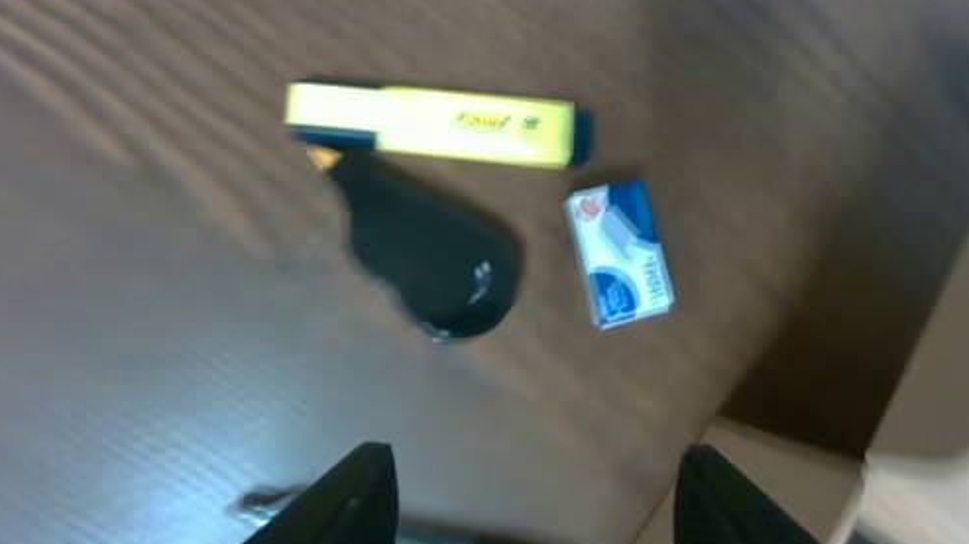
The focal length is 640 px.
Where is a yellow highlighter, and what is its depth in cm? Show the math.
Location: (405, 120)
Opposite edges: (288, 110), (589, 137)
Size in pixels = √((589 - 288)² + (137 - 110)²) = 302 px
True size ≈ 11.6 cm
Depth = focal length · true size / size in pixels = 640 · 11.6 / 302 = 24.6 cm
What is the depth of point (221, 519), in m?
0.237
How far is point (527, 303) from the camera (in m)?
0.260
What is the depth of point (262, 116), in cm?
25.0
